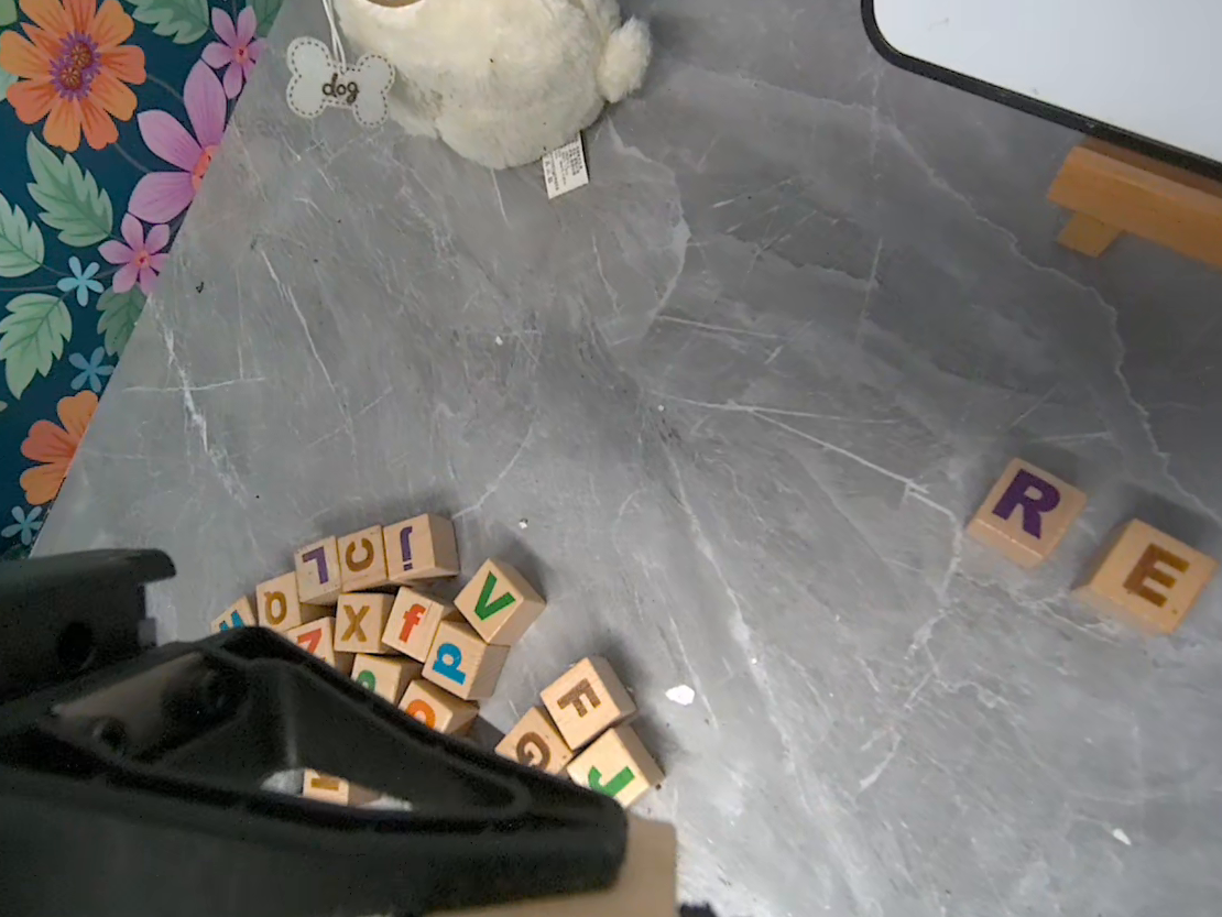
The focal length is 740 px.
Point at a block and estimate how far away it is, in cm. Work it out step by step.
Position in the image: (1153, 574)
Edges: (1125, 620), (1171, 537)
Apparent span = sqrt((1171 - 1125)^2 + (620 - 537)^2) = 95 px
Actual span ≈ 3.3 cm
Depth = focal length * actual span / apparent span = 740 * 3.3 / 95 = 25.7 cm
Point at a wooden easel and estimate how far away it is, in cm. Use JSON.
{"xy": [1116, 175], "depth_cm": 27.0}
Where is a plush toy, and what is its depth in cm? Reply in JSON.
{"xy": [522, 88], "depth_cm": 37.4}
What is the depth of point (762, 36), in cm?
39.5
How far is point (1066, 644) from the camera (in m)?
0.302
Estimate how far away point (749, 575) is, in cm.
35.5
